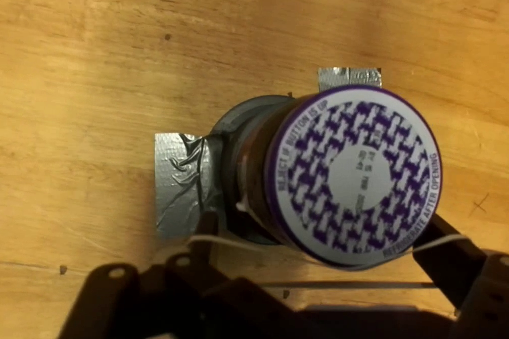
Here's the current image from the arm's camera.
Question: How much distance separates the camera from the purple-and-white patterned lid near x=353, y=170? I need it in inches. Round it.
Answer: It's roughly 5 inches from the lens.

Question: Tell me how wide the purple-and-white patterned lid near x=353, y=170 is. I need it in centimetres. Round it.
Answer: Probably around 7 centimetres.

